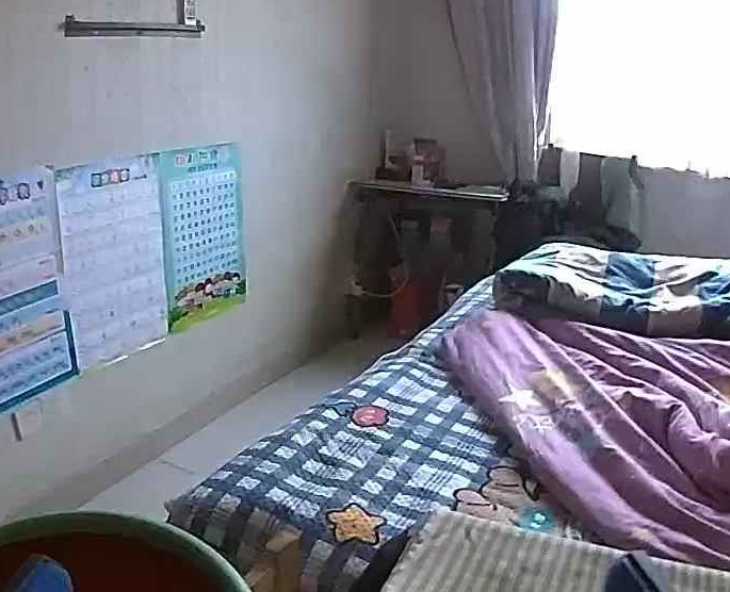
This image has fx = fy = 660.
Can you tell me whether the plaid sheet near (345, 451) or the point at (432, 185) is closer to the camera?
The plaid sheet near (345, 451).
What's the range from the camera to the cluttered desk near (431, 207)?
Around 3.02m.
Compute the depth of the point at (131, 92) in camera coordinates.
Around 1.72m.
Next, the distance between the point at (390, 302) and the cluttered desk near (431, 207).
Around 0.49m.
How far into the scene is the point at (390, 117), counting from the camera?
Around 3.16m.
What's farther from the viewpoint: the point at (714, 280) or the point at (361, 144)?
The point at (361, 144).
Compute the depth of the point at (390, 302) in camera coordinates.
Around 3.09m.
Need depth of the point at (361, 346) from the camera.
Around 2.96m.
